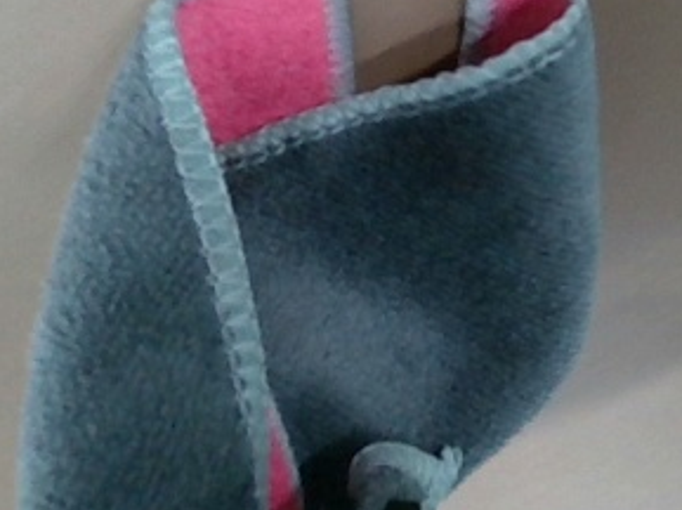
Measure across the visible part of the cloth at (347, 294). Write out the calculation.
True size ≈ 10.3 cm
Endpoints: (52, 265), (585, 319)
Size in pixels = √((585 - 52)² + (319 - 265)²) = 536 px
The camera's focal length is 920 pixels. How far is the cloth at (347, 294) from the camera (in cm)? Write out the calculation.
Depth = focal length · true size / size in pixels = 920 · 10.3 / 536 = 17.7 cm
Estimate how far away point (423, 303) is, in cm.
17.6
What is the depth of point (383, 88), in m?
0.18
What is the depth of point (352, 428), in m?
0.17
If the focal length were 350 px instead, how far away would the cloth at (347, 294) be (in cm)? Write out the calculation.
Depth = focal length · true size / size in pixels = 350 · 10.3 / 536 = 6.7 cm
